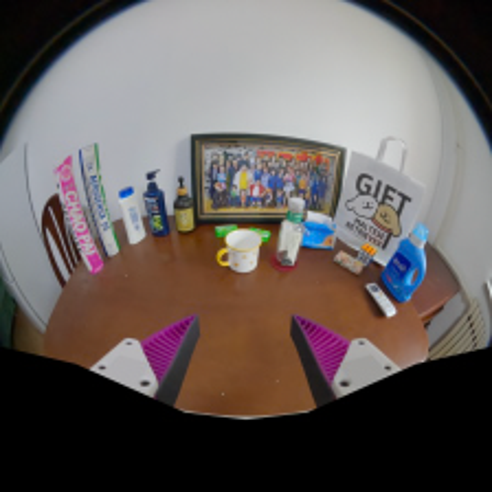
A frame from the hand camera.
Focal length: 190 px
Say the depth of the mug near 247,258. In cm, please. about 50.0 cm
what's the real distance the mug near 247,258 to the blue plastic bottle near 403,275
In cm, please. about 47.8 cm
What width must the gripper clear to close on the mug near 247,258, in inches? about 3.2 in
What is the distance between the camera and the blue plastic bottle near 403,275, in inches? about 16.7 in
